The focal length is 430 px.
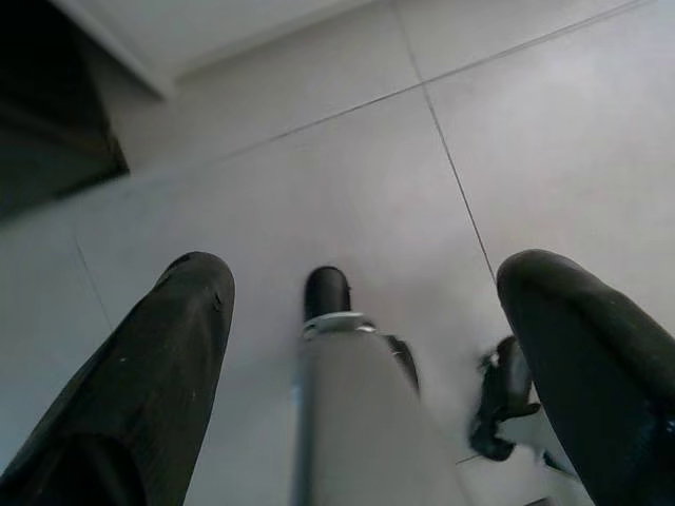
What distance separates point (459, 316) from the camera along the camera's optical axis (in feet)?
2.08

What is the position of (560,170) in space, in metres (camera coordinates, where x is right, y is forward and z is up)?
(0.324, 0.632, 0.120)

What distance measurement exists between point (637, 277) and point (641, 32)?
1.191 ft

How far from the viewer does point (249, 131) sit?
2.054 feet

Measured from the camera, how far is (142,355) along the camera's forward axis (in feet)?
0.21

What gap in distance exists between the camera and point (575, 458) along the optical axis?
0.252 feet

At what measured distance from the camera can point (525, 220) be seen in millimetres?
632

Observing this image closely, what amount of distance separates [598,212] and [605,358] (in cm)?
66.5

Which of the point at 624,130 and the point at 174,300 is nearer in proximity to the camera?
the point at 174,300

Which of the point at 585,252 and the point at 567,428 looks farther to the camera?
the point at 585,252

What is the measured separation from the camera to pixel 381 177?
0.63 metres

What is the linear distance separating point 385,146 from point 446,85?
0.414ft

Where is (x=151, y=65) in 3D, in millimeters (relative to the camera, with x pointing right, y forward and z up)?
(-236, 533, 232)

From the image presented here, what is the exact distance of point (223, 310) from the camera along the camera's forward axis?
0.09 metres

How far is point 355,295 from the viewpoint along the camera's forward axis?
0.63 meters

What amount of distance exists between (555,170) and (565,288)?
0.63 metres

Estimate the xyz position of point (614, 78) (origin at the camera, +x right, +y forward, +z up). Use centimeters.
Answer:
(40.4, 63.2, 25.6)

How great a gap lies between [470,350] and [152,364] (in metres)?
0.62

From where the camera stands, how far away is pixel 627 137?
2.075ft

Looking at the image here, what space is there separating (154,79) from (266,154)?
0.17 metres

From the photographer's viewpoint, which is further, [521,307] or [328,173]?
[328,173]
